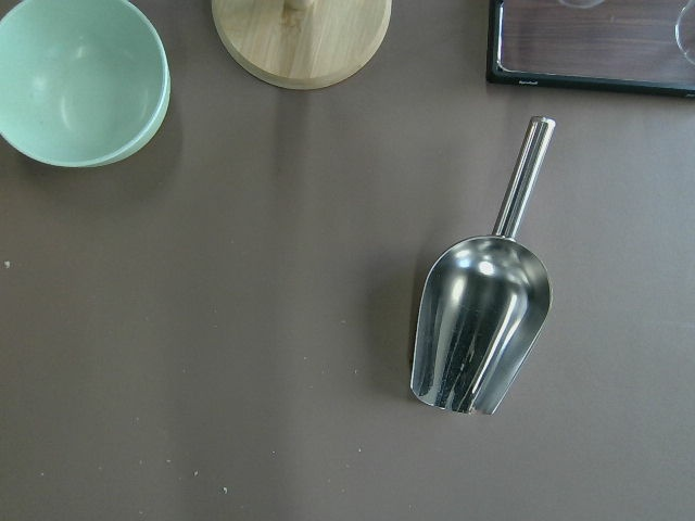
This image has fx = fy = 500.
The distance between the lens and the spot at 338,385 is 412 millimeters.
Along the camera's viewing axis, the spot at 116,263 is 413 millimeters out.
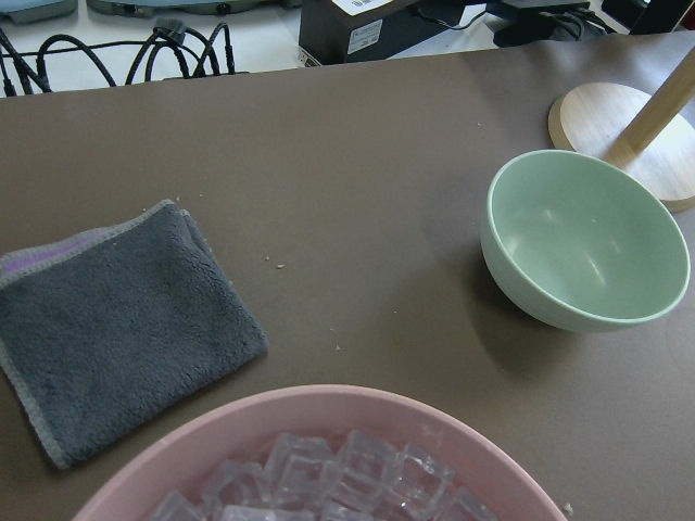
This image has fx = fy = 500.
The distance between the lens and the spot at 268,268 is 330 millimeters.
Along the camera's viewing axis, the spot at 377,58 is 616 millimeters out.
